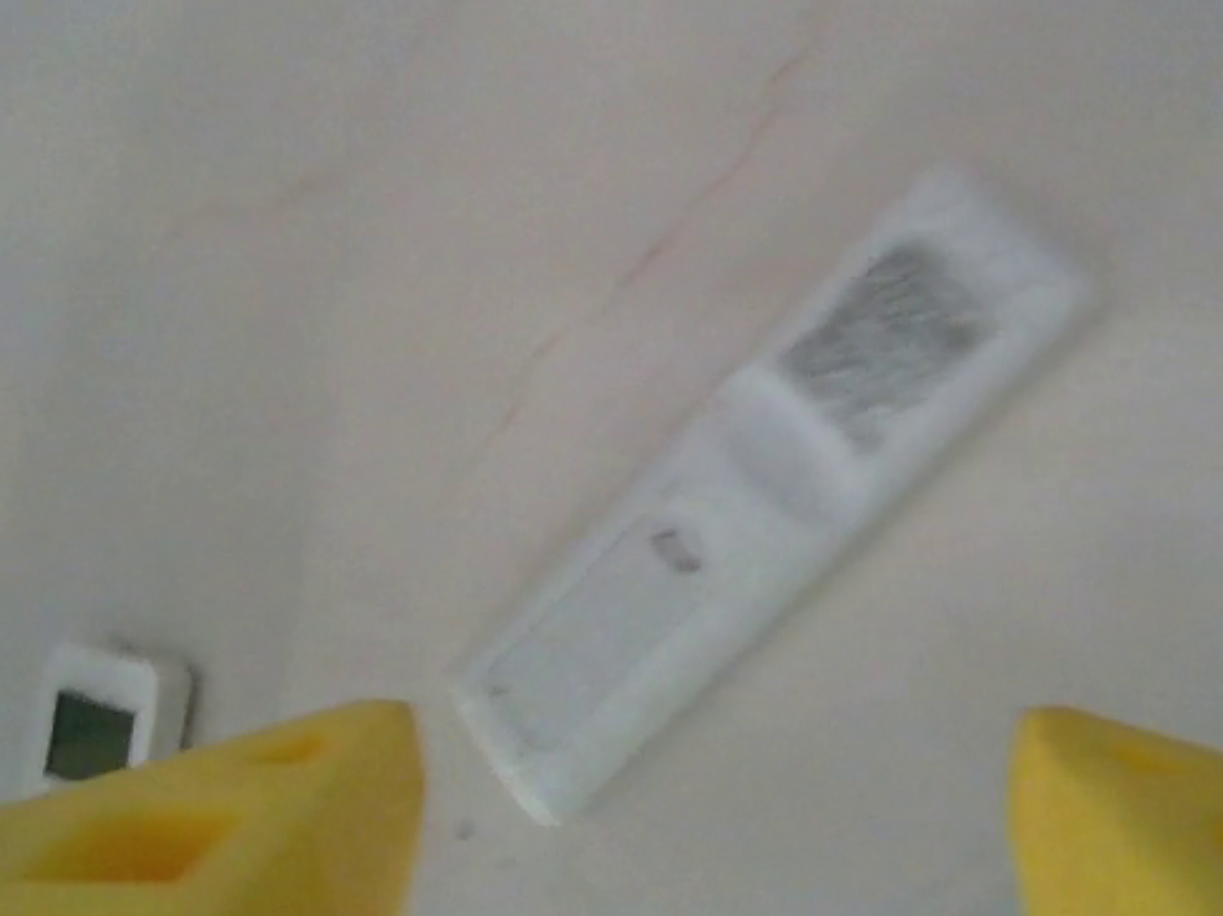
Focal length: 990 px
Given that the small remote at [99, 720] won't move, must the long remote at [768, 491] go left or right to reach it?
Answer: left
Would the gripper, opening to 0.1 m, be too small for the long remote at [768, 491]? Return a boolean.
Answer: false
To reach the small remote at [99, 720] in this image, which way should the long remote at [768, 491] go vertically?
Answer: down
